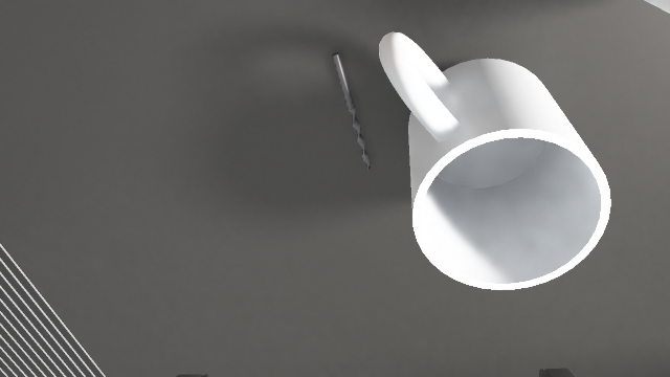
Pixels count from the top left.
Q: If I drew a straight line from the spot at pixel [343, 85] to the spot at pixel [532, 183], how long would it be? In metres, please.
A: 0.098
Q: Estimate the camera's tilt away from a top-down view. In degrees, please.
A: 31
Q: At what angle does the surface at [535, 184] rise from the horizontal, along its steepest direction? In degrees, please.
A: 90
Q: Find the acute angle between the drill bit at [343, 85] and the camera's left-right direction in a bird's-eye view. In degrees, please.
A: 74
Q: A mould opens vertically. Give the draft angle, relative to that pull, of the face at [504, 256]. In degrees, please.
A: 0
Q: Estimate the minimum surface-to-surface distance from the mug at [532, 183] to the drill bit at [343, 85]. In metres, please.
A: 0.021
